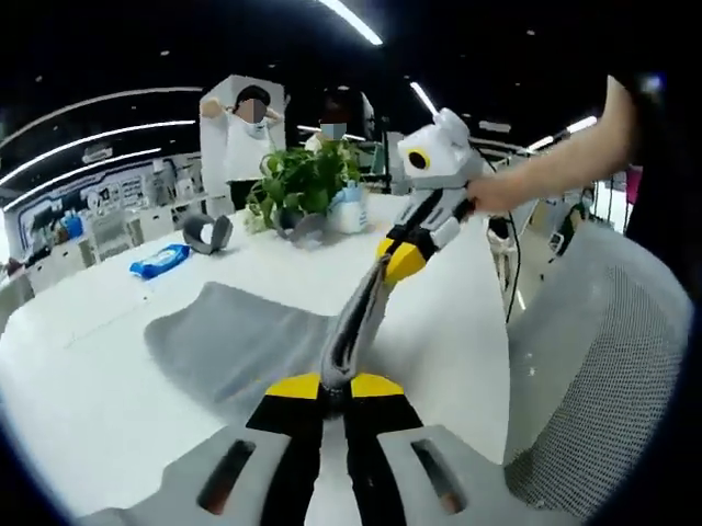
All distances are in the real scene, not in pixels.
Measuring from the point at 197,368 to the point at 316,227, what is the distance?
0.452 m

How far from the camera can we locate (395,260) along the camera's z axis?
224 millimetres

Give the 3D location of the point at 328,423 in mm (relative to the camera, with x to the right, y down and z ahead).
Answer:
(-12, 136, 168)

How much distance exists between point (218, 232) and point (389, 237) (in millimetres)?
471

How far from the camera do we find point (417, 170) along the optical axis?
9.33 inches

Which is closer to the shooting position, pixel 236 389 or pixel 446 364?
pixel 236 389

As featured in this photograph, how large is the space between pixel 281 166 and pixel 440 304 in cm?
58.7

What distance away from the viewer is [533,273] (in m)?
2.135

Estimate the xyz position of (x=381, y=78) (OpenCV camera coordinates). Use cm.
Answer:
(66.1, -316.6, 290.1)

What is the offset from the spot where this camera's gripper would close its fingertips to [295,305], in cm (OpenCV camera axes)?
(-6.9, 0.9, 22.6)

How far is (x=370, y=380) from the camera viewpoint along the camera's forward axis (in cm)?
9.6

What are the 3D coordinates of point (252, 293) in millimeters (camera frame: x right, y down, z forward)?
(-155, 46, 381)

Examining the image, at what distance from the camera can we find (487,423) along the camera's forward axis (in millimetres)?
149

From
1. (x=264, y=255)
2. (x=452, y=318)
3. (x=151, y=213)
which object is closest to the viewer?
(x=452, y=318)

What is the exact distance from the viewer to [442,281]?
418 mm

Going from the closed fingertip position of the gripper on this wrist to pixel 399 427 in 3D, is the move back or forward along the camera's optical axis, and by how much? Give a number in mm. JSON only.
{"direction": "back", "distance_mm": 66}

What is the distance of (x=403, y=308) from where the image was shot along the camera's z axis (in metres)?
0.340

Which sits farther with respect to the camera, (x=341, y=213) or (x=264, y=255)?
(x=341, y=213)

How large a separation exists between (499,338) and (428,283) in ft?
0.585

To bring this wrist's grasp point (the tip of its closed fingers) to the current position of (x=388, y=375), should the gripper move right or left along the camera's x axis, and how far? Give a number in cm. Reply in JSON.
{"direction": "right", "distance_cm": 5.2}

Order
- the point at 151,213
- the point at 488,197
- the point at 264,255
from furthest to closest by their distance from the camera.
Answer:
1. the point at 151,213
2. the point at 264,255
3. the point at 488,197

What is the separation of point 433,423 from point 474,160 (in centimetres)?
27.1

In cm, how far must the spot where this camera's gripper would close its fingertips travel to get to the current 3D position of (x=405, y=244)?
14.2

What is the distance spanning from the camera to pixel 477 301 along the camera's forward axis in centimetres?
34.6

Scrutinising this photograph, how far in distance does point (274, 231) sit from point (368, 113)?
1.582m

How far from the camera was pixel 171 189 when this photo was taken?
2.651 m

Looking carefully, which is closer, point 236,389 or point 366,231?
point 236,389
